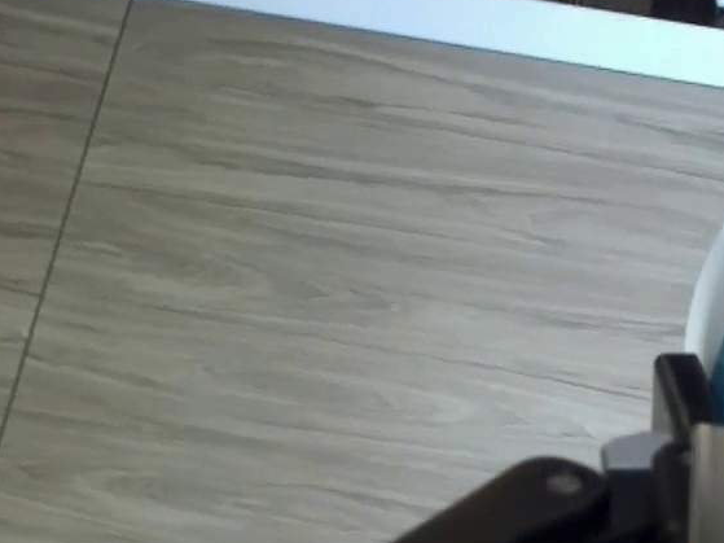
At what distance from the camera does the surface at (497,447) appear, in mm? Around 1427 mm.
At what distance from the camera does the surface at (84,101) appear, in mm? Around 1682 mm.
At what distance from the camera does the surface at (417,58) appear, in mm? Around 1590 mm.
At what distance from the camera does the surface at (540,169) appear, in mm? Around 1512 mm.
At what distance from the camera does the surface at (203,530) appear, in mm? Around 1478 mm.
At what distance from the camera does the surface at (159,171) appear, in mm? Around 1628 mm.
